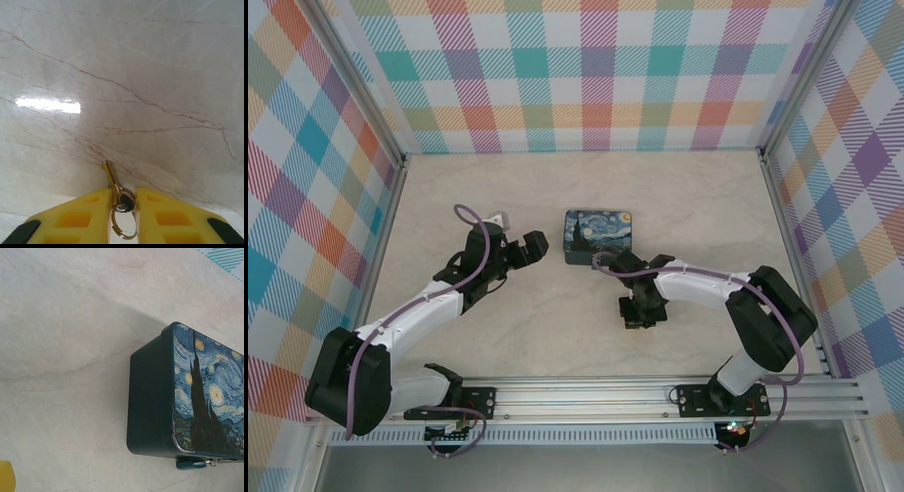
the padlock seen at (192, 464) depth along approach from the fingertips ... 12.4 cm.
left/right shift for the padlock seen at (192, 464) ... Right by 7.2 cm.
